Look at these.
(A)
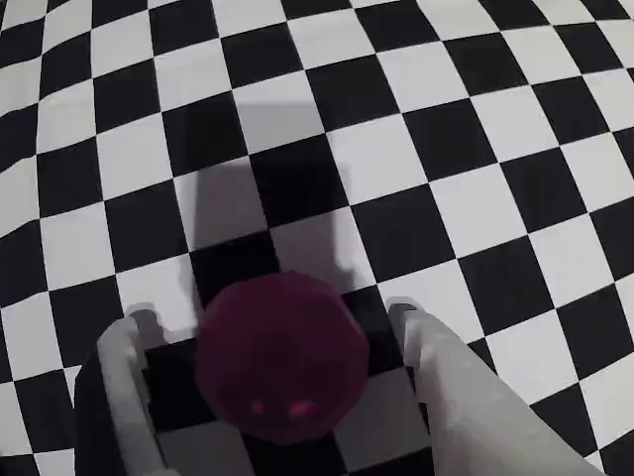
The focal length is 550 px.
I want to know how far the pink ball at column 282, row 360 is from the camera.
90 mm
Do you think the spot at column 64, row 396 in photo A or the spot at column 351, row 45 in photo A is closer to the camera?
The spot at column 64, row 396 in photo A
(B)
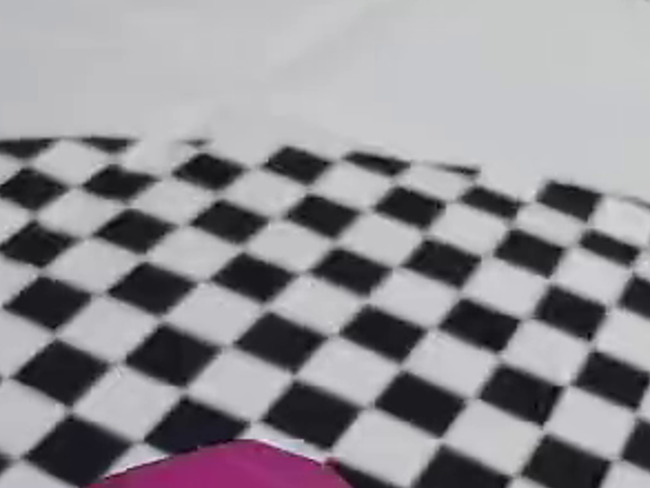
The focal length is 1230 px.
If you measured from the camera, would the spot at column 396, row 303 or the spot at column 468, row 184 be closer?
The spot at column 396, row 303
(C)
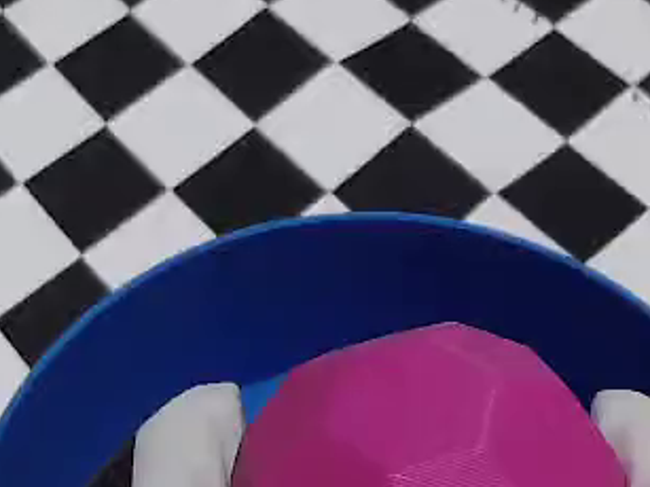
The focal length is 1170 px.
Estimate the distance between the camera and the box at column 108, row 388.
156 mm
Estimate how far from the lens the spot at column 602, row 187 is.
203 mm
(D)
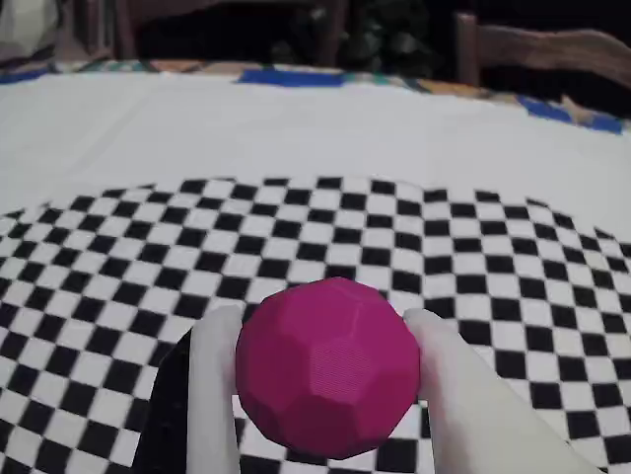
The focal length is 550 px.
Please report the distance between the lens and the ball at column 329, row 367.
90 mm
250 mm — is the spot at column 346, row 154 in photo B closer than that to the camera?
No
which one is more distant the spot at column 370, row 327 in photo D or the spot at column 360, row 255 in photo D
The spot at column 360, row 255 in photo D
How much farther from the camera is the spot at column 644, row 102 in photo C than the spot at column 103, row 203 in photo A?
86 mm
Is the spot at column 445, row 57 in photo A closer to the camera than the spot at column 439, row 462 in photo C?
No
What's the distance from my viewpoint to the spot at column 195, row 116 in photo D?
490 mm
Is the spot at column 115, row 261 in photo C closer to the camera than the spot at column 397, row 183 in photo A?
No
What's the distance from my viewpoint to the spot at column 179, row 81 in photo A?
140 mm
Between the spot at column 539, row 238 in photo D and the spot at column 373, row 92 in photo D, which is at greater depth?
The spot at column 373, row 92 in photo D
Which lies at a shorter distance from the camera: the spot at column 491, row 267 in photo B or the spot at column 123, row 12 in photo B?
The spot at column 491, row 267 in photo B
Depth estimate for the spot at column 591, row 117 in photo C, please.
211 mm
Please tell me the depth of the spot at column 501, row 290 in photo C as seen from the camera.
157 mm
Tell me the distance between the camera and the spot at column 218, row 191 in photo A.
131 mm
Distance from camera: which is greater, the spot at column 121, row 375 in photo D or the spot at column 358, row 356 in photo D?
The spot at column 121, row 375 in photo D
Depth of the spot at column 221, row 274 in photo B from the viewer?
341 mm
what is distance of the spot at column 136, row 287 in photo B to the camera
333 mm
